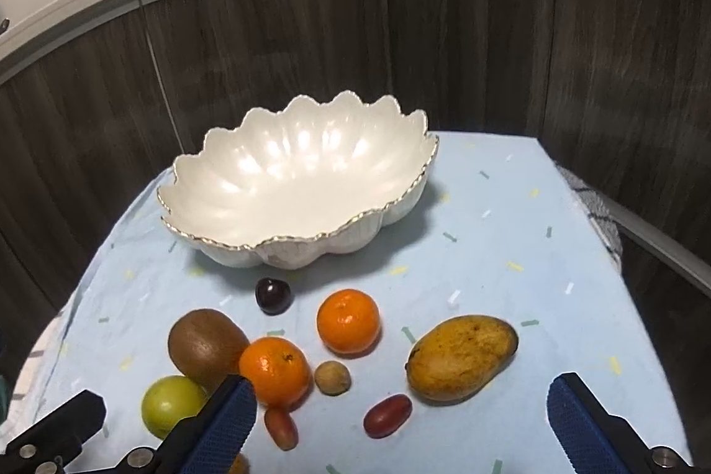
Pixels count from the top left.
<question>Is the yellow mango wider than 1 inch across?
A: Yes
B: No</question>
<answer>A</answer>
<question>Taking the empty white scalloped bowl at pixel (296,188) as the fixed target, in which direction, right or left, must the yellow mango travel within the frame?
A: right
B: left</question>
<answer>B</answer>
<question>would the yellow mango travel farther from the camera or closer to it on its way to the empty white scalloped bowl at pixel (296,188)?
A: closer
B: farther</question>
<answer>B</answer>
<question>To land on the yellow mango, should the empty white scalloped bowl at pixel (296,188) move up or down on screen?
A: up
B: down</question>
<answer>B</answer>
